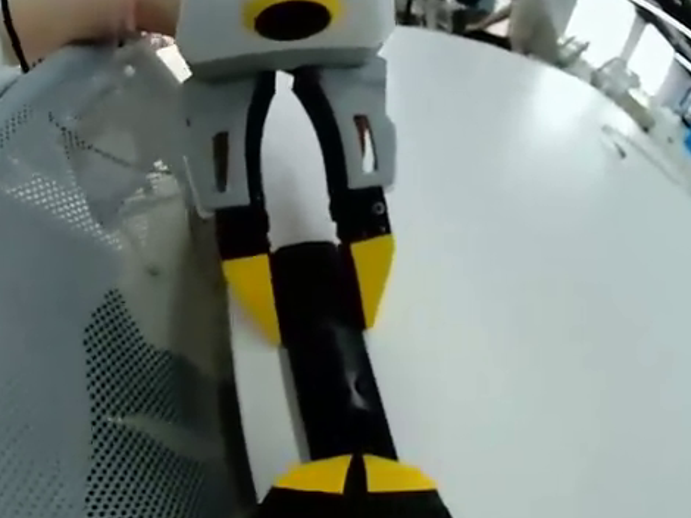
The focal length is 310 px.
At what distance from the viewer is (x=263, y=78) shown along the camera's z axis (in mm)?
112

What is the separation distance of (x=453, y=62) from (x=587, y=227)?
38.0 centimetres

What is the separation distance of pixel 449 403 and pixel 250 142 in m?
0.156

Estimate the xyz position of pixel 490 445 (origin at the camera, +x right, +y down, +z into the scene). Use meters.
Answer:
(0.077, 0.095, 0.128)

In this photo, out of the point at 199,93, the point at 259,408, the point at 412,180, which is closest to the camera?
the point at 199,93

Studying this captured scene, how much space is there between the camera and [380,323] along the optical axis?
164 mm

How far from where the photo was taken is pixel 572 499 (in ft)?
0.345

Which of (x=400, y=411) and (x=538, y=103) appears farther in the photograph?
(x=538, y=103)

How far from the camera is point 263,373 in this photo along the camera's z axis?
142 millimetres

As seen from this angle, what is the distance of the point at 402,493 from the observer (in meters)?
0.065

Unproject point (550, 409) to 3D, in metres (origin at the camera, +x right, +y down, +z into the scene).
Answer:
(0.123, 0.085, 0.140)

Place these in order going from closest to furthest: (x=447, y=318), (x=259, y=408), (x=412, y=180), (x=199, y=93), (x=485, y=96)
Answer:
(x=199, y=93), (x=259, y=408), (x=447, y=318), (x=412, y=180), (x=485, y=96)

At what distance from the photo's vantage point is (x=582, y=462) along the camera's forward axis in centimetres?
11.8

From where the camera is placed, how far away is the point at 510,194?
24.0cm

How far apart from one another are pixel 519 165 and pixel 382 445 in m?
0.286

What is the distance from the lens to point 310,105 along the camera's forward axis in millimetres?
126

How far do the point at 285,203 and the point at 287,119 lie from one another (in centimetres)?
11.6

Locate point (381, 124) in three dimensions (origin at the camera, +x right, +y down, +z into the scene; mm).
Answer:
(15, -59, 126)

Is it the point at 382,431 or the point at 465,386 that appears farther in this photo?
the point at 465,386

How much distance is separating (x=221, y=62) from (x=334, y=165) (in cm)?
6.6

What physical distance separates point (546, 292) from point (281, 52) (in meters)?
0.212

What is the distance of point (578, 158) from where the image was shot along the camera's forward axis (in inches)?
12.48

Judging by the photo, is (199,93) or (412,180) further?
(412,180)
